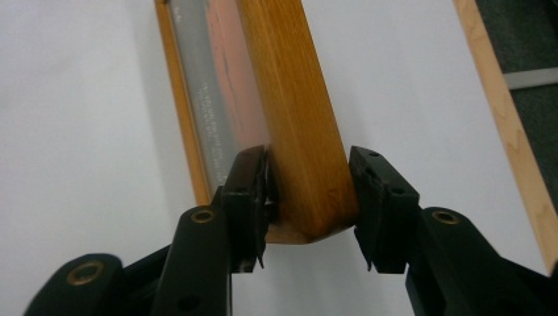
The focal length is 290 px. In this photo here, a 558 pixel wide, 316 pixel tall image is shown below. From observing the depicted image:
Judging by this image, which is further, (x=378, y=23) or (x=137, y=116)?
(x=378, y=23)

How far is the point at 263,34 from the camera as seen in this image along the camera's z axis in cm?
9.1

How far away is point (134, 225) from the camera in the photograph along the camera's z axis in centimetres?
17.9

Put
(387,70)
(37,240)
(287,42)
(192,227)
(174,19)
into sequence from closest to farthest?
(192,227) < (287,42) < (37,240) < (174,19) < (387,70)

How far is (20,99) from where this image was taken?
0.176m

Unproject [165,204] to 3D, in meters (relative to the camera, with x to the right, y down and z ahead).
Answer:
(-0.074, 0.031, 0.186)

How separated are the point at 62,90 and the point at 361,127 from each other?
0.699ft

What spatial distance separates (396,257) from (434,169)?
19.5 centimetres

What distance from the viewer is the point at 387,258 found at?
0.256ft

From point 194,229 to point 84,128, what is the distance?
0.528 feet

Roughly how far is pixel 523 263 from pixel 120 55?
36.6 centimetres

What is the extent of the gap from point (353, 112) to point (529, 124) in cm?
150.8

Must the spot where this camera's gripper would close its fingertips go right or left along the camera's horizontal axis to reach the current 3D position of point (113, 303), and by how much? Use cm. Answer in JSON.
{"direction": "left", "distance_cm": 4.1}

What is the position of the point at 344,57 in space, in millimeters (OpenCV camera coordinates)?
(55, -85, 241)

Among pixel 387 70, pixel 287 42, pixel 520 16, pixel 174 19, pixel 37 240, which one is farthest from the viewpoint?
pixel 520 16

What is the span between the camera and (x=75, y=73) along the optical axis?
0.187 m

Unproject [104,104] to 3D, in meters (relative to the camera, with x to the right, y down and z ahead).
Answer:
(-0.115, -0.035, 0.188)

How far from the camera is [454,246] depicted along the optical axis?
0.197 feet

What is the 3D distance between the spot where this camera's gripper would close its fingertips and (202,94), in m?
0.095

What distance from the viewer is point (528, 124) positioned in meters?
1.283

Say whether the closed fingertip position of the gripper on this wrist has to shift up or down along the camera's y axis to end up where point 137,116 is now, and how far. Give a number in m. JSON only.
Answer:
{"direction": "up", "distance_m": 0.034}

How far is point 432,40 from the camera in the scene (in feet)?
0.886

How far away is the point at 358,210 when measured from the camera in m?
0.091

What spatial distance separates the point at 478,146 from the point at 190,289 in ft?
0.955

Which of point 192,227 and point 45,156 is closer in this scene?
point 192,227

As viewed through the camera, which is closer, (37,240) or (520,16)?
(37,240)

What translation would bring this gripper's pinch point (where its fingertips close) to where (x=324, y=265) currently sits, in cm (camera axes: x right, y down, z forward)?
(2.4, 7.1, 9.2)
